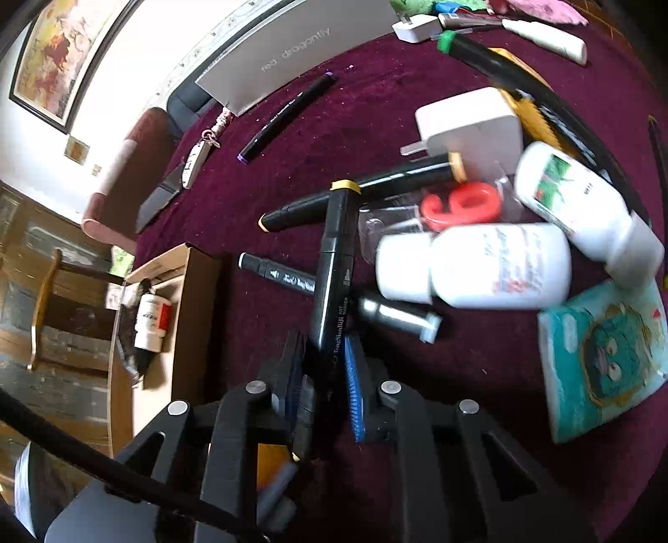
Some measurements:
What's the z-distance of the box located at (x=196, y=301) from the camera? Roughly is fine. -> 0.18 metres
From the camera's point of view, which is nearer: the white charger located at (x=472, y=125) or the red clip located at (x=464, y=205)? -> the white charger
Can you tell how far the yellow cap located at (x=346, y=186) is from the camera? Roughly is fine. -> 0.12 metres
From the red clip located at (x=464, y=205), how far is the box located at (x=196, y=301)? Roughly is fine. -> 0.19 metres
Range to the spot at pixel (x=291, y=460)? Roughly is fine. -> 0.10 metres
depth from camera for the spot at pixel (x=265, y=107)
Roughly is fine. -> 0.29 metres
From where this photo was taken, how far away is the spot at pixel (x=373, y=184)? Roughly is fine. -> 0.12 metres
